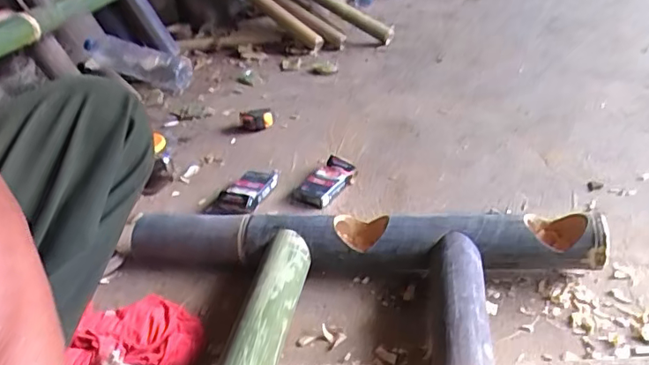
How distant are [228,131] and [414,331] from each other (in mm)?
630

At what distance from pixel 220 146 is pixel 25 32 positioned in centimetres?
46.2

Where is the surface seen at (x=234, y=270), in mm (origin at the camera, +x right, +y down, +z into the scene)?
(-119, 117, 728)

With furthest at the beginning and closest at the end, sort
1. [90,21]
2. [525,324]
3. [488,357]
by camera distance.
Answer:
[90,21] → [525,324] → [488,357]

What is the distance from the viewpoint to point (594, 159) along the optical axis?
2.969 ft

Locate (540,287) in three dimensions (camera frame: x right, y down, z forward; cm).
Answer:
(27.1, 13.2, 68.2)

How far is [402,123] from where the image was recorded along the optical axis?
42.77 inches

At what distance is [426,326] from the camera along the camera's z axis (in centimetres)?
63.3

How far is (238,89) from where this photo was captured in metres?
1.312

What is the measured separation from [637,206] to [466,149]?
0.922 feet

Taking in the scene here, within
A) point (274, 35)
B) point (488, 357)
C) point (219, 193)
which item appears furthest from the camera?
point (274, 35)

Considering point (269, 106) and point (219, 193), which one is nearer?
point (219, 193)

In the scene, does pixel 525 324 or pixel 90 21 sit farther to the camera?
pixel 90 21

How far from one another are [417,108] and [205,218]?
56.9 cm

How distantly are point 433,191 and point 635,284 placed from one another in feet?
1.052

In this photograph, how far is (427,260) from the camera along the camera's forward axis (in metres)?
0.689

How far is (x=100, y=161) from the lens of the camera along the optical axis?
417 mm

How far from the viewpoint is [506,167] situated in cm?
94.9

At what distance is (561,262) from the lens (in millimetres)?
653

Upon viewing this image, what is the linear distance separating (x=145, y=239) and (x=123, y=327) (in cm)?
15.0

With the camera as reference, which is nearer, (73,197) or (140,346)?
(73,197)

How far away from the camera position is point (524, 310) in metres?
0.658

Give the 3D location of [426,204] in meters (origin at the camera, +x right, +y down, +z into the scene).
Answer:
(0.161, 0.034, 0.863)
